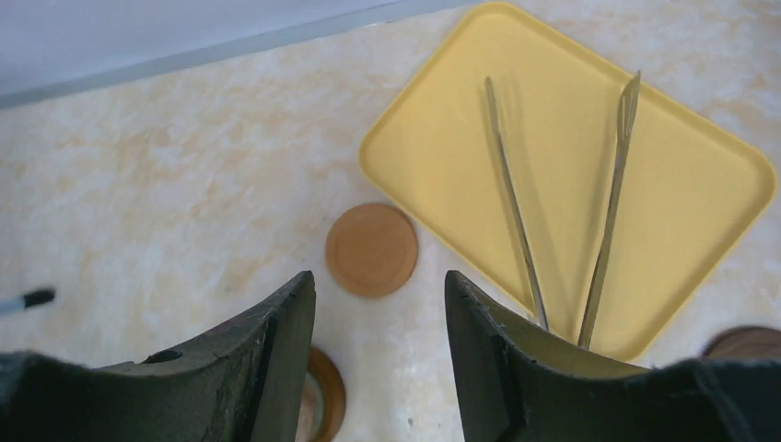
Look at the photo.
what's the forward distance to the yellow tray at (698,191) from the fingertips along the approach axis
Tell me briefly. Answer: About 156mm along the axis.
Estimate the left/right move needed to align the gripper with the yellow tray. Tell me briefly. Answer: Something like 266mm right.
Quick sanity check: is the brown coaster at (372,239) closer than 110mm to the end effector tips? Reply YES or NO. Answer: NO
